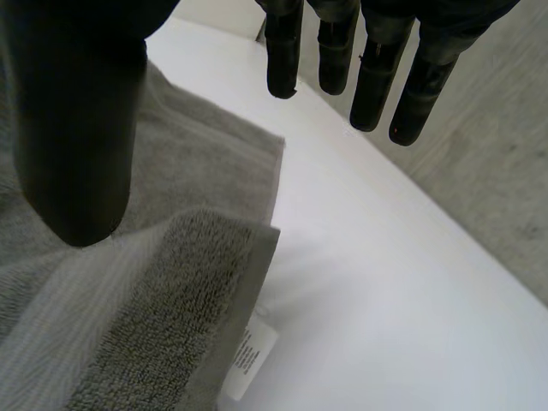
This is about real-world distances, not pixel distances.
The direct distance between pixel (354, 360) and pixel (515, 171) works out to 45.0 cm.
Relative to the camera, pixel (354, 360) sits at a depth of 29.5 cm.
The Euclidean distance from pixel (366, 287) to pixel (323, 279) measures 5.6 cm.
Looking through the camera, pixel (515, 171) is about 54.3 cm away.
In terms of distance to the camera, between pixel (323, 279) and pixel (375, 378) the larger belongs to pixel (323, 279).
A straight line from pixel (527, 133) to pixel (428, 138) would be 15.4 cm long.
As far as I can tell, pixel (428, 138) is 63.7 cm from the camera.
